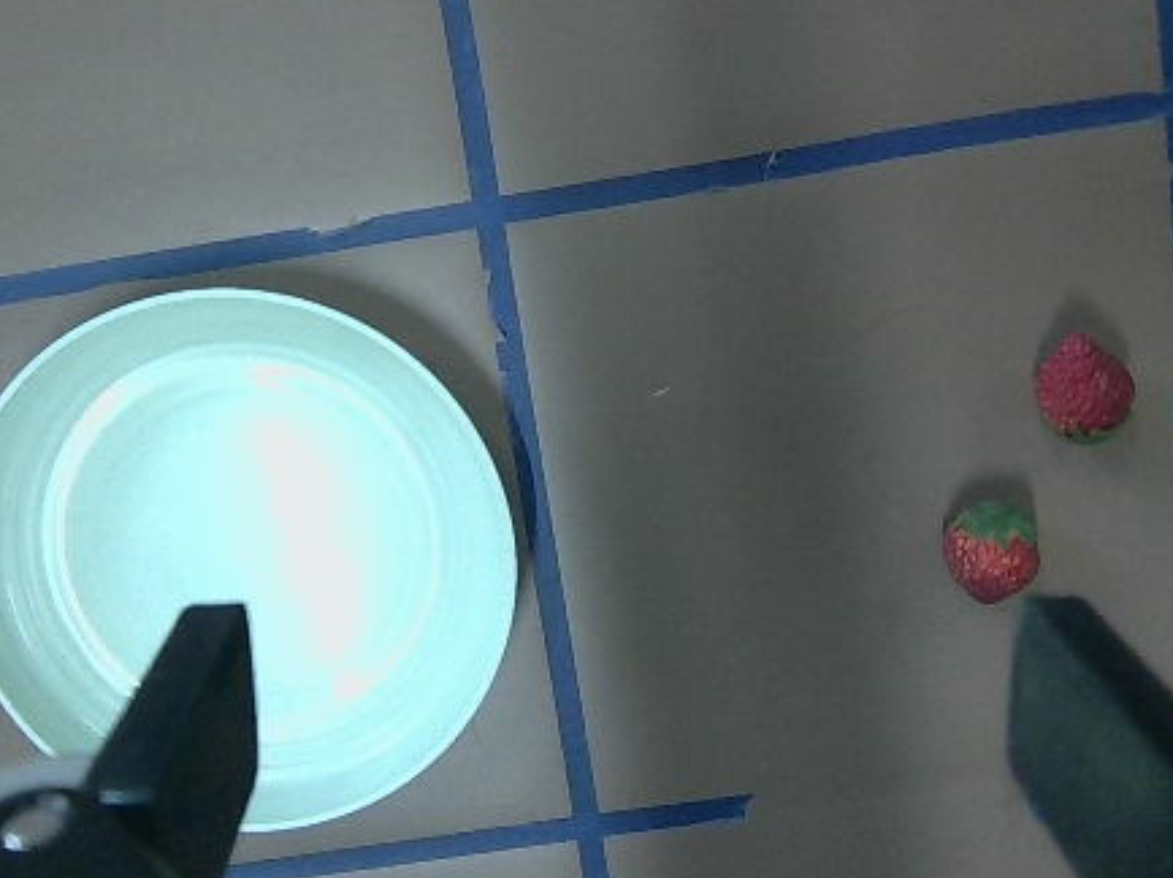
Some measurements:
Suppose the robot wants the plate located at [212, 443] dead centre in its view. Should it rotate the camera left or right?
Left

Is the strawberry located at [990, 537] lost if only the right half of the frame is kept?
No

Sorting the image centre and the strawberry located at [990, 537] by x ascending, which comes first, the object or the centre?
The centre

